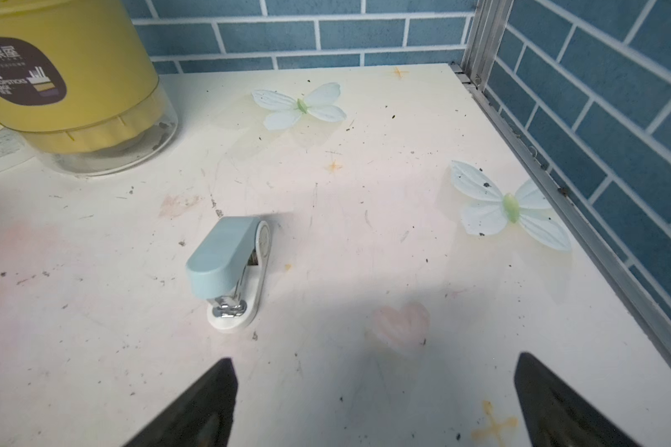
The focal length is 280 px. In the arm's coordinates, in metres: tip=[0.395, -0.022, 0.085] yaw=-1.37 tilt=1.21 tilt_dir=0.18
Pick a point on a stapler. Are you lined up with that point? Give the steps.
Stapler: pixel (226, 265)
Going straight down, the gripper lands at: (364, 411)
Offset right in the image ≈ -0.073 m
Offset up in the image ≈ 0.049 m
Image right, in the arm's axes = (cos(yaw), sin(yaw)) = (cos(-1.37), sin(-1.37)) = (0.199, -0.980)
Image up, in the arm's axes = (-sin(yaw), cos(yaw)) = (0.980, 0.199)
Move = offset right * image right + offset up * image up = -0.073 * (0.199, -0.980) + 0.049 * (0.980, 0.199) = (0.033, 0.081) m
New position = tip + move = (0.395, -0.022) + (0.033, 0.081) = (0.428, 0.059) m
Distance to move = sqrt(0.033^2 + 0.081^2) = 0.087 m
Lined up (within 0.02 m)? 0.087 >= 0.02, so no
